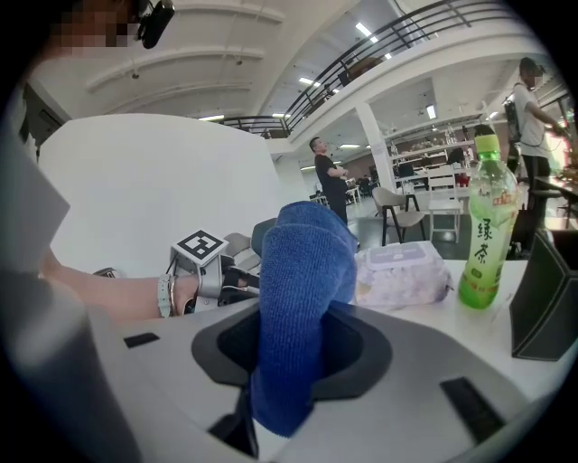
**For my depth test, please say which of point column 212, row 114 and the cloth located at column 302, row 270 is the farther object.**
Farther: point column 212, row 114

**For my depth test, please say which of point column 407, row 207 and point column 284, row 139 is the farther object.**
Farther: point column 284, row 139

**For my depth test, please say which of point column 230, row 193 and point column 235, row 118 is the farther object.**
Farther: point column 235, row 118

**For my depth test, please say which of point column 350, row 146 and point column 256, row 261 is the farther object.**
Farther: point column 350, row 146

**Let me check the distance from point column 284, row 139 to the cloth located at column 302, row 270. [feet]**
That's roughly 14.7 feet.

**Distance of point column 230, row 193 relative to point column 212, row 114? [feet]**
19.3 feet

